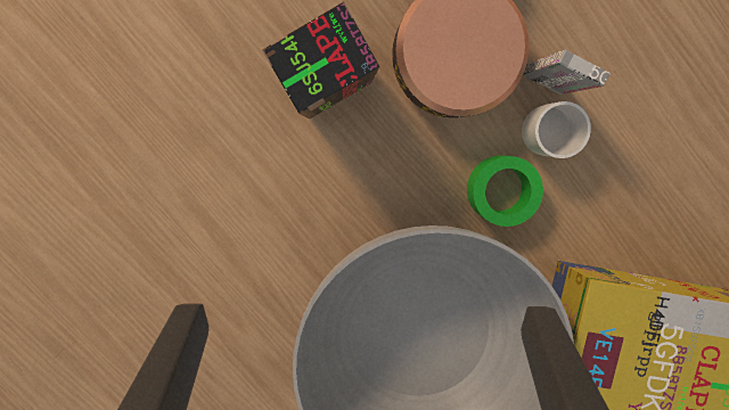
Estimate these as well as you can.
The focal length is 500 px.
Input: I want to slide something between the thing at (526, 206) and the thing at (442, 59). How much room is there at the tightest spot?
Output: 0.033 m
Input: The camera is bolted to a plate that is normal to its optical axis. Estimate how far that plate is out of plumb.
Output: 82 degrees
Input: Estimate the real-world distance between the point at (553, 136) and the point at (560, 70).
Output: 0.065 m
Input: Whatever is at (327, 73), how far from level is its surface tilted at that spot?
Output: 0 degrees
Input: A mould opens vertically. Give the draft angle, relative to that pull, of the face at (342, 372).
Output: 50 degrees
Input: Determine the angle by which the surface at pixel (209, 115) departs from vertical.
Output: 90 degrees
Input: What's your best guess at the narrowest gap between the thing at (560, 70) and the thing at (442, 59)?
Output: 0.009 m
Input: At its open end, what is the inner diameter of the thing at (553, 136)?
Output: 0.033 m
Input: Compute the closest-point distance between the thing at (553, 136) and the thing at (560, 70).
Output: 0.008 m
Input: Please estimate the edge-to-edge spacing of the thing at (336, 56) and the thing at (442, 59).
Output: 0.017 m
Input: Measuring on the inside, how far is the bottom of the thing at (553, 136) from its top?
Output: 0.025 m
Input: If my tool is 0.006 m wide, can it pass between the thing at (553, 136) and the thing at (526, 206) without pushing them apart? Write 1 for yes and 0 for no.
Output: 1
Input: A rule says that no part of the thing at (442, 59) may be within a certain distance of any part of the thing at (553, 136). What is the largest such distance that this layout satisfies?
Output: 0.024 m
